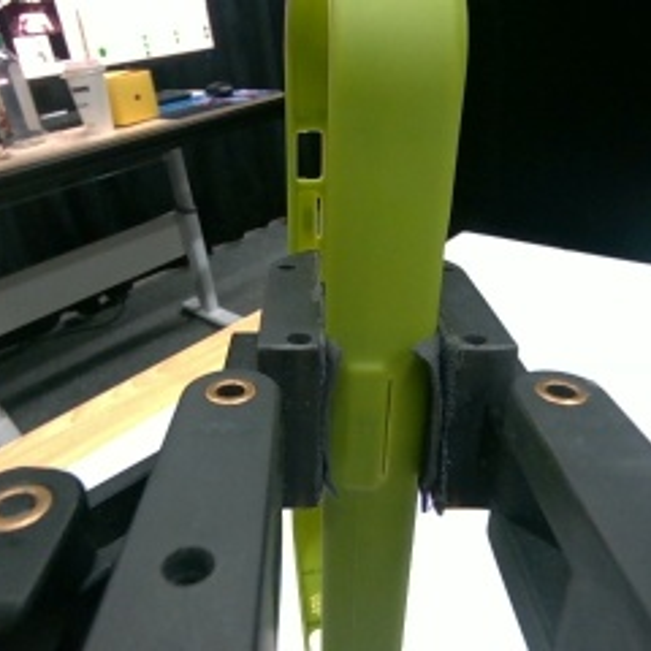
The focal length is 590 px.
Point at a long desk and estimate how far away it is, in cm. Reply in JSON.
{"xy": [47, 155], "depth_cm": 111.5}
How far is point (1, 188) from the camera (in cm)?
103.5
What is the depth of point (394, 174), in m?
0.07
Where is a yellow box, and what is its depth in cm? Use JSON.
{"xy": [128, 93], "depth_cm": 130.8}
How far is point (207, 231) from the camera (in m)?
2.52
